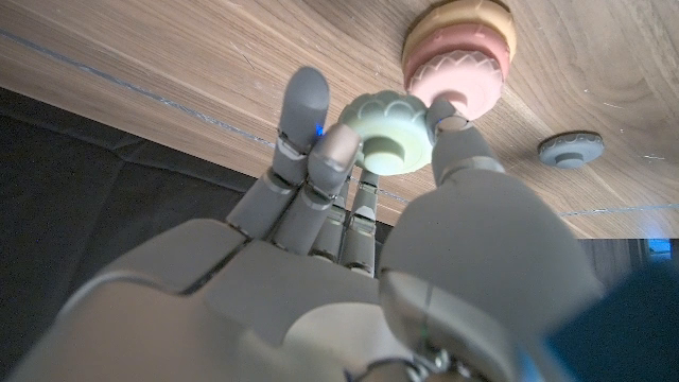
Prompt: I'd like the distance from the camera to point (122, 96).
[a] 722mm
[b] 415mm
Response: b

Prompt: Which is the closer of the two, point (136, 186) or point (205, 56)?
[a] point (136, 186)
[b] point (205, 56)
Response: b

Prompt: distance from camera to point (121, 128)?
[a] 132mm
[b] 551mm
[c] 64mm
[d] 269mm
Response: b

